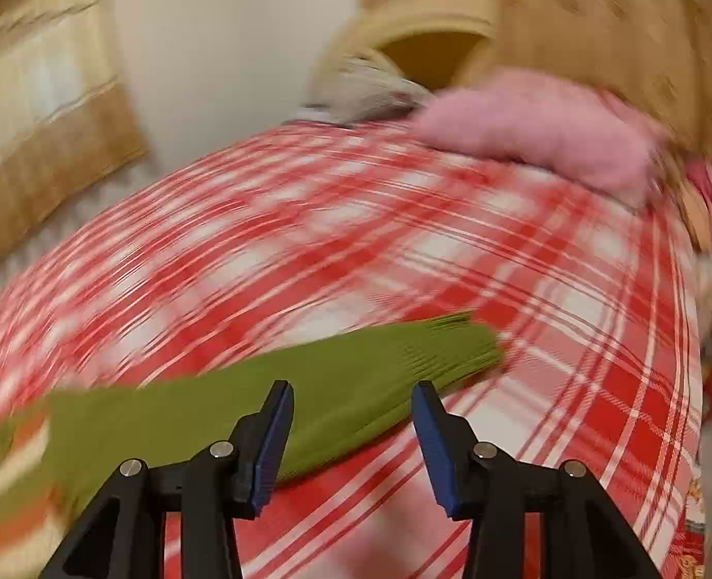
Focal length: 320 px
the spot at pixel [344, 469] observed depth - 16.9cm
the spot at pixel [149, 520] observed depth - 4.5cm
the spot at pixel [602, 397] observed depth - 17.0cm
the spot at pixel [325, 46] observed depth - 130.9cm
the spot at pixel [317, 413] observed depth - 19.6cm
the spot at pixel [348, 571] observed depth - 11.7cm
